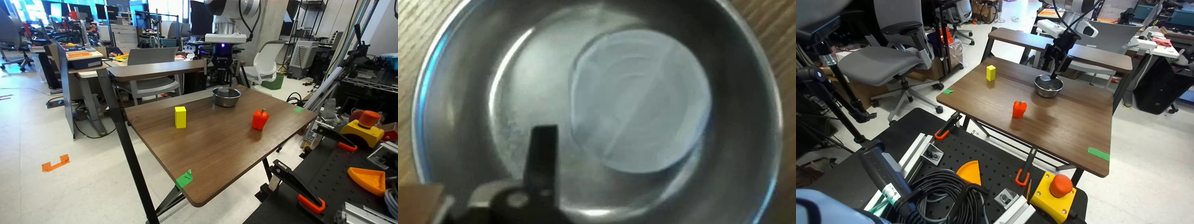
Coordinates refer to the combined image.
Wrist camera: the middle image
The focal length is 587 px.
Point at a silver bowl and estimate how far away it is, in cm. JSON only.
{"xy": [459, 122], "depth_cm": 21.7}
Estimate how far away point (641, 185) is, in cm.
23.3
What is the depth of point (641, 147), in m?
0.195
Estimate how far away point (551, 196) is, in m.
0.124
